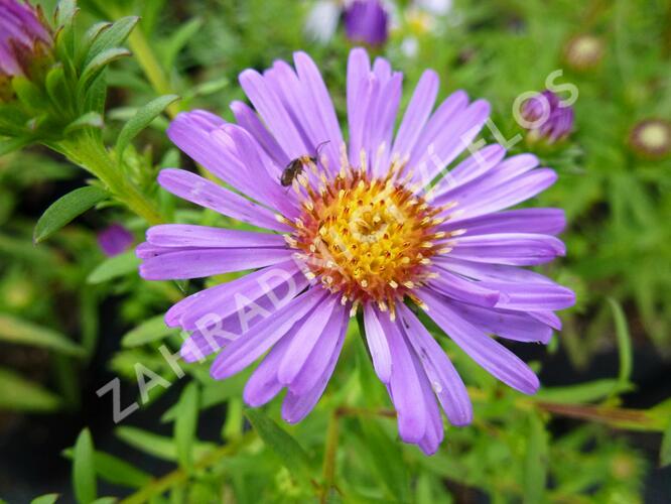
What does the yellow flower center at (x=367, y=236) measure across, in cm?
Roughly 1.4 centimeters
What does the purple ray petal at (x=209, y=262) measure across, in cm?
Roughly 0.2 centimeters
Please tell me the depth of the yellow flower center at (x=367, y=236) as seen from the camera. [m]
Roughly 0.096 meters
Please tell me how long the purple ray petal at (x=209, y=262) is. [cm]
Roughly 1.3 centimeters
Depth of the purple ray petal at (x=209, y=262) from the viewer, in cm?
Roughly 8.4 centimeters
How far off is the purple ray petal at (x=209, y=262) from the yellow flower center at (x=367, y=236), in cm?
Roughly 1.9 centimeters
